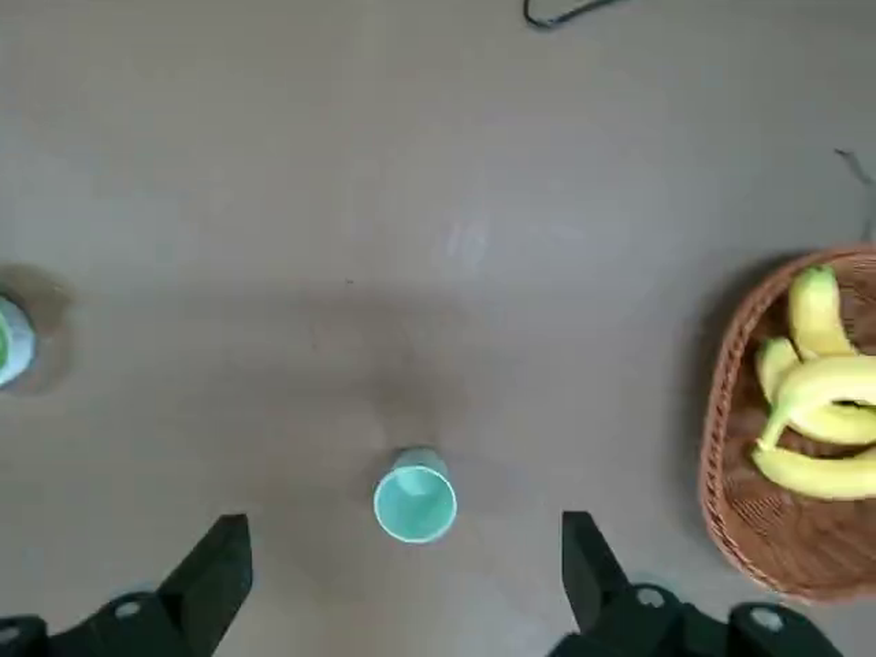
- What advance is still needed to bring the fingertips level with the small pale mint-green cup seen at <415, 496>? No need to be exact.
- About 15 in.
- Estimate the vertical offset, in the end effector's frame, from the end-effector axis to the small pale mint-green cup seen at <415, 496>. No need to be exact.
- 7 in down.
